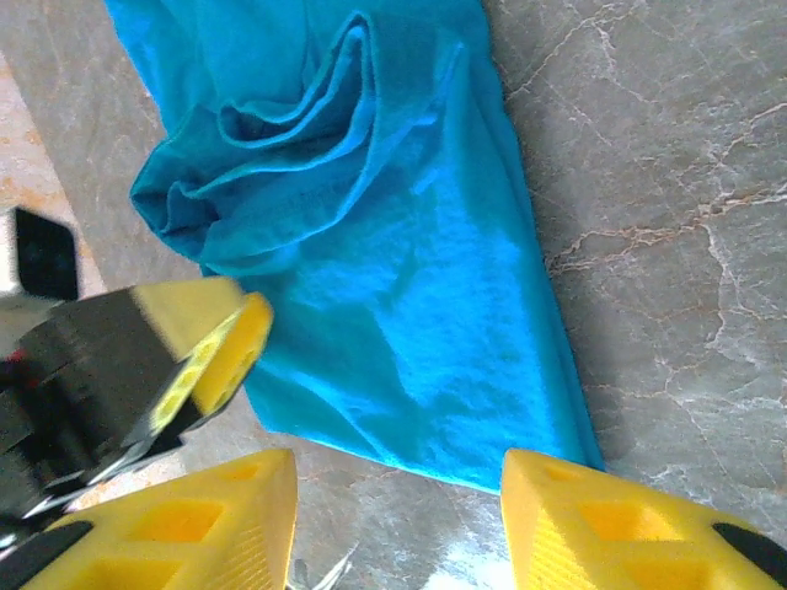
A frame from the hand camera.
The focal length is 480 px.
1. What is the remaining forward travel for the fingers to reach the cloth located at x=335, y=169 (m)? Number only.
0.118
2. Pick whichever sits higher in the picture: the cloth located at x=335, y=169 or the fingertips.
the cloth located at x=335, y=169
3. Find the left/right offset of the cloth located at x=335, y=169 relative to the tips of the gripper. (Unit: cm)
left 2.5
